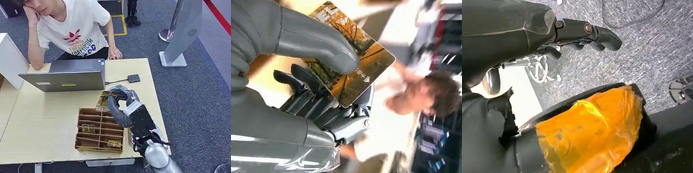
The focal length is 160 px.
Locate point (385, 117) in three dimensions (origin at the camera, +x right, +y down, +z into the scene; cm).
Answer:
(22.3, 17.9, 89.0)

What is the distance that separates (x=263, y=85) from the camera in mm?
447

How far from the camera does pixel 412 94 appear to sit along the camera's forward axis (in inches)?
29.81

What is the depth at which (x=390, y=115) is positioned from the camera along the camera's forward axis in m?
0.881

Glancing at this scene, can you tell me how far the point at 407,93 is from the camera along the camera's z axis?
78.1 centimetres

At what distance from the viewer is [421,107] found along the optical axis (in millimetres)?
746

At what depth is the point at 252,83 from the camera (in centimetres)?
42.0

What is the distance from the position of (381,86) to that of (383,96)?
0.186 ft

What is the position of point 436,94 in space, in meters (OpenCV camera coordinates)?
(0.416, 0.036, 0.693)

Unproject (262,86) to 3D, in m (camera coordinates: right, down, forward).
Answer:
(-0.232, -0.001, 0.445)

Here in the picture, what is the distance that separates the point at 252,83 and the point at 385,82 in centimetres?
67.6

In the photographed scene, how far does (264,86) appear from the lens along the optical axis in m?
0.450

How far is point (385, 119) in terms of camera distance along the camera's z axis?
89.1cm

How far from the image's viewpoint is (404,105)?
0.798 m
